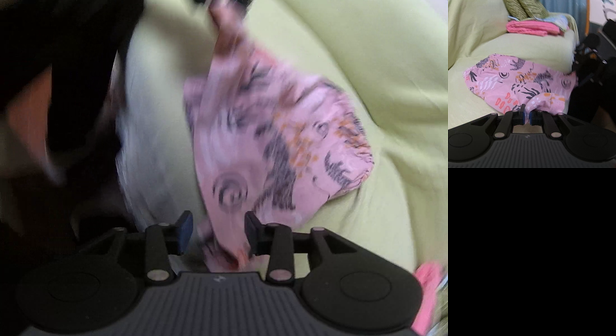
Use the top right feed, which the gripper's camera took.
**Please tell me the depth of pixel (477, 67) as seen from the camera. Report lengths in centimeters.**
30.0 cm

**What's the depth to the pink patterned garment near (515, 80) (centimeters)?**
26.5 cm

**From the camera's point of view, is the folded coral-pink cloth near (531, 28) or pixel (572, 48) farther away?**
The folded coral-pink cloth near (531, 28)

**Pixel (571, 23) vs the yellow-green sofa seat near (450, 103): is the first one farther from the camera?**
Yes

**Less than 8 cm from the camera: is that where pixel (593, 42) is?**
No

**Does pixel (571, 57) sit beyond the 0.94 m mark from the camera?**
No

